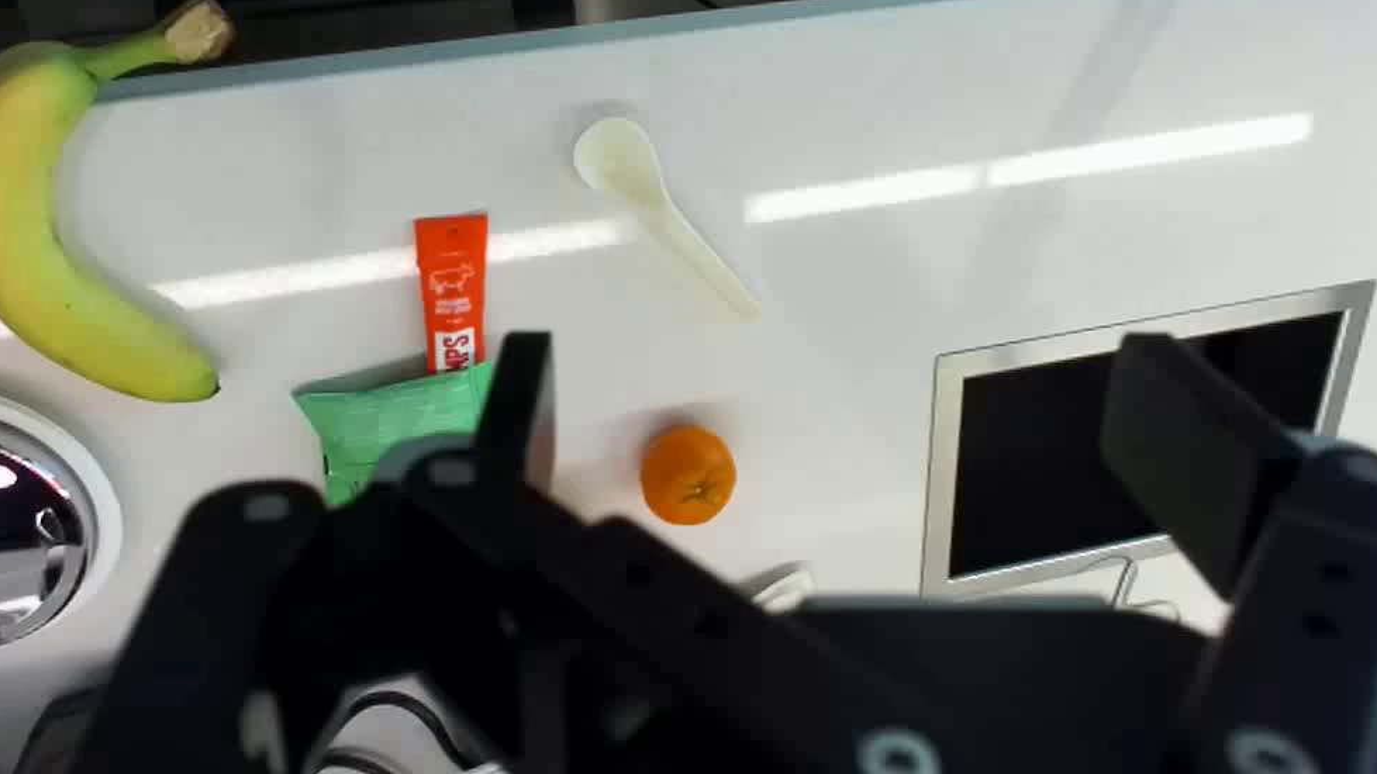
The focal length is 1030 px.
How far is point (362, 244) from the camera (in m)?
0.49
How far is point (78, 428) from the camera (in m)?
0.50
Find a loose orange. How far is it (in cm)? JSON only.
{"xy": [689, 474], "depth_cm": 55.8}
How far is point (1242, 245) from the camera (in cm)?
60.1
